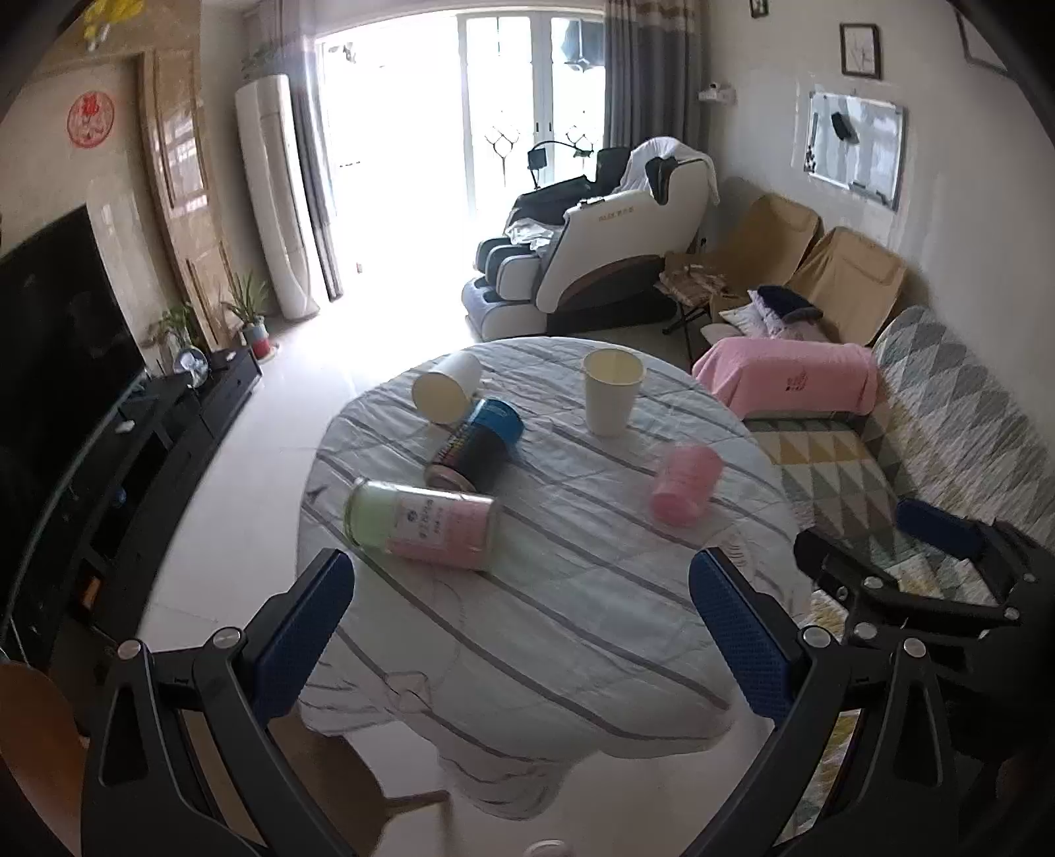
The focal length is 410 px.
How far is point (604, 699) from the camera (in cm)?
26.1
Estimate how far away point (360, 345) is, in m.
2.099
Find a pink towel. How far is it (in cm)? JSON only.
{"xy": [752, 376], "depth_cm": 88.3}
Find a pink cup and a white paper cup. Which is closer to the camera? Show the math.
Pink cup: pixel (690, 474), depth: about 35.9 cm
White paper cup: pixel (620, 367), depth: about 46.5 cm
Compare the depths: 35.9 < 46.5
Closer: pink cup
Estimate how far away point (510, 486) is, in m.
0.426
